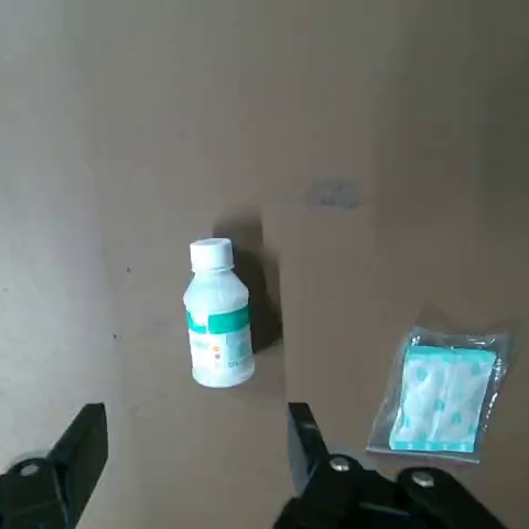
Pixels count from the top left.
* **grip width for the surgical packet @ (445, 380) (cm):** 8.5
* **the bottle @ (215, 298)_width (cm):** 4.1
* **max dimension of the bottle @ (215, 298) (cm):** 10.3
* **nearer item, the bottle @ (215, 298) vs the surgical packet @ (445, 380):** bottle
